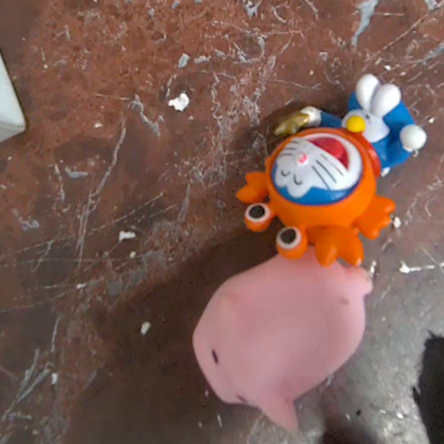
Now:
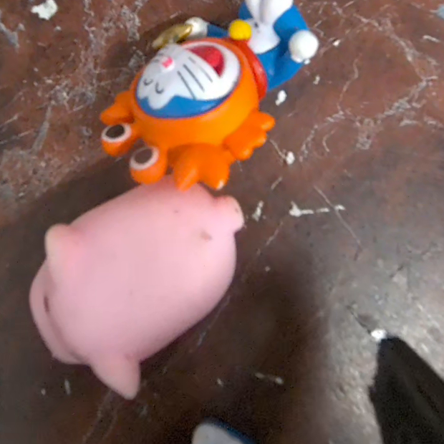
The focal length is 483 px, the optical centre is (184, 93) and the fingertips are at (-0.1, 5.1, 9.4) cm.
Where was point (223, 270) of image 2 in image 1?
[358, 327]
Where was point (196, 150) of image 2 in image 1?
[333, 231]
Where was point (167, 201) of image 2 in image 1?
[308, 272]
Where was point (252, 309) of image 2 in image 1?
[372, 355]
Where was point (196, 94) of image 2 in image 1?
[330, 185]
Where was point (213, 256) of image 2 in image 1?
[350, 317]
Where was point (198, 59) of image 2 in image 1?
[327, 154]
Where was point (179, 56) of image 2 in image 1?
[311, 152]
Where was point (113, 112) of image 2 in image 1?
[247, 191]
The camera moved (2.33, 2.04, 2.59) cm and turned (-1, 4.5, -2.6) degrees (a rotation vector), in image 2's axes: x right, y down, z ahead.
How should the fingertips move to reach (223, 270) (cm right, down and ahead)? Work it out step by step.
In image 1: (358, 327)
Lens distortion: small
Without the rotation = (358, 327) rotated by (1, -4.5, 2.6) degrees = (305, 318)
Shift in x = 305 - 223 = 82 px
Pixels from centre = 305 - 184 = 121 px
Depth = (focal length · move right - pixels from centre · move ahead) / shift = (483 · 2.33 - 121 · 2.59) / 82 = (1125.39 - 313.39) / 82 = 812 / 82 = 9.9 cm
Right of the camera ≈ 0.8 cm
Down from the camera ≈ 3.4 cm
Offset = (right, down, depth) - fingertips = (0.8, 3.4, 9.9) - (-0.1, 5.1, 9.4) = (0.9, -1.7, 0.5) cm
Would closing now pinch that exact spot? maybe
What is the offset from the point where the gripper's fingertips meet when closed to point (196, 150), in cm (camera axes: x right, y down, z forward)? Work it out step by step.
In image 1: (333, 231)
Lens distortion: small
Without the rotation = (333, 231) rotated by (1, -4.5, 2.6) degrees = (286, 225)
Shift in x = 286 - 196 = 90 px
Pixels from centre = 286 - 184 = 102 px
Depth = (focal length · move right - pixels from centre · move ahead) / shift = (483 · 2.33 - 102 · 2.59) / 90 = (1125.39 - 264.18) / 90 = 861.21 / 90 = 9.6 cm
Right of the camera = (x - centre x) · depth / focal length = (196 - 184) · 9.6 / 483 = 0.2 cm
Down from the camera = (y - centre y) · depth / focal length = (150 - 93) · 9.6 / 483 = 1.1 cm
Offset = (right, down, depth) - fingertips = (0.2, 1.1, 9.6) - (-0.1, 5.1, 9.4) = (0.3, -4.0, 0.2) cm
Would closing now pinch that exact spot? no
